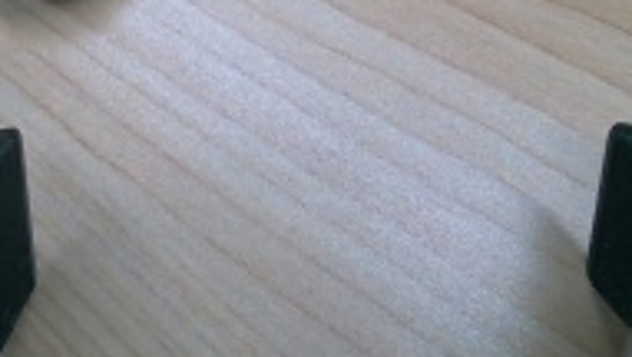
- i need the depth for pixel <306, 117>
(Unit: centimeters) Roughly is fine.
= 12
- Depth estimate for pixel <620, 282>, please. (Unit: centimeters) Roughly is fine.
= 9
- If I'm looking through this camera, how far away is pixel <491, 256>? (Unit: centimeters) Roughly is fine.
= 11
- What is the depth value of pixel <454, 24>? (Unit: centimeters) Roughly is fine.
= 12
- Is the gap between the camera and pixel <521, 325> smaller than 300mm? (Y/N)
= Y
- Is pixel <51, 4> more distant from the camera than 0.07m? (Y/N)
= Y
